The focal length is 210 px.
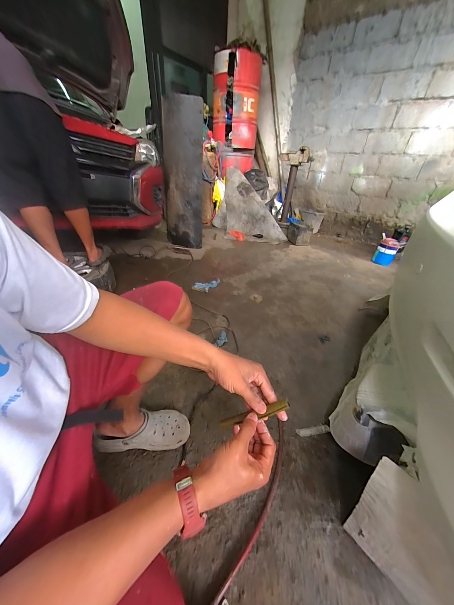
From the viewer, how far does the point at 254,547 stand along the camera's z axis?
0.502m

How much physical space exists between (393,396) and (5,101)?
166.6 cm

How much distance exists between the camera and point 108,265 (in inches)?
51.97

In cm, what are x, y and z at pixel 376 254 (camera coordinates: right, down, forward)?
(148.1, -47.7, 209.2)

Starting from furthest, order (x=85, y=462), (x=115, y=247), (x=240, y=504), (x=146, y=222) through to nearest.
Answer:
(x=115, y=247)
(x=146, y=222)
(x=240, y=504)
(x=85, y=462)

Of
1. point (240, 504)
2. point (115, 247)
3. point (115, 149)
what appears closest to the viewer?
point (240, 504)

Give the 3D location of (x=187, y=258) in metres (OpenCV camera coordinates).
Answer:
(-0.377, -0.418, 2.001)

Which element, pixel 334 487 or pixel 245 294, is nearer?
pixel 334 487

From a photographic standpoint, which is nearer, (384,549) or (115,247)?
(384,549)

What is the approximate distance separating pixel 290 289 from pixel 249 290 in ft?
1.001

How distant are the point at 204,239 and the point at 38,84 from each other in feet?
5.235

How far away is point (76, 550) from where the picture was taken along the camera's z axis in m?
0.234

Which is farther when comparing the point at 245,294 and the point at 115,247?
the point at 115,247

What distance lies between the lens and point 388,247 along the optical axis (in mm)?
2021

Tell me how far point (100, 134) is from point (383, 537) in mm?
2047

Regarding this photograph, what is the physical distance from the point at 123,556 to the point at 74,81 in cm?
246.5

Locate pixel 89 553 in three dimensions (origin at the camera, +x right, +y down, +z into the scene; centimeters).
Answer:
(-15.1, 27.5, 23.1)

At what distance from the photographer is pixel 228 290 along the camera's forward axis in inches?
59.62

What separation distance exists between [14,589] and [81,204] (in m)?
1.422

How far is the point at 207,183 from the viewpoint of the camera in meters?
2.576

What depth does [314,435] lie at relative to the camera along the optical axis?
0.732 m

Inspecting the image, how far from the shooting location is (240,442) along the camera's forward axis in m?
0.325

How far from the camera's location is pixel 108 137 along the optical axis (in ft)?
4.354
